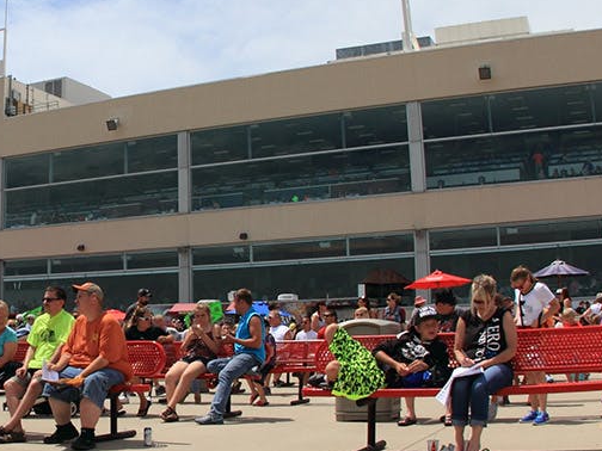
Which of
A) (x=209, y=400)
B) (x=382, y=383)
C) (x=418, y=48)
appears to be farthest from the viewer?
(x=418, y=48)

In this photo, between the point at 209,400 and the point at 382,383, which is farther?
the point at 209,400

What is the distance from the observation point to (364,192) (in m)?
30.7

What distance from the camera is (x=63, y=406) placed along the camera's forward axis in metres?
8.97

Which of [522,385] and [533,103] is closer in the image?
[522,385]

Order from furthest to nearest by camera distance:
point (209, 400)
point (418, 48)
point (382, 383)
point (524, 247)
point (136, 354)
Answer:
point (418, 48)
point (524, 247)
point (209, 400)
point (136, 354)
point (382, 383)

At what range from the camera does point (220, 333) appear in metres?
14.0

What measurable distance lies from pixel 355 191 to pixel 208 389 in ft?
53.9

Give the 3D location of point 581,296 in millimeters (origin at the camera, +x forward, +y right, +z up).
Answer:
(28683, 7666, -1939)

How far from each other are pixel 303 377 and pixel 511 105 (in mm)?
17843

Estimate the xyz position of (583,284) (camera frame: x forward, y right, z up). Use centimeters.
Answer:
(2887, 779, -162)

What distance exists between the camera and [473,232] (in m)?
29.7

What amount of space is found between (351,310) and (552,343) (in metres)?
20.6

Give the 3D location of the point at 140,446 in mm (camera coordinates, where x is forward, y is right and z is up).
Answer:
(8876, -1462, -1998)

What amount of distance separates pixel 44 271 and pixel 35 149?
4605 mm

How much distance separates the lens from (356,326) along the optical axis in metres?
11.1

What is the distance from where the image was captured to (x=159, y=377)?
11013 millimetres

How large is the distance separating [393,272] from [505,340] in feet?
73.1

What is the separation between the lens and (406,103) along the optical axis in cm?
3026

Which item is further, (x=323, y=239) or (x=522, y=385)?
(x=323, y=239)

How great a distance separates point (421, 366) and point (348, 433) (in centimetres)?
157

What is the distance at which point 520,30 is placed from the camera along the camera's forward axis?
3382 cm

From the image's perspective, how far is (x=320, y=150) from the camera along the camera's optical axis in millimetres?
31496
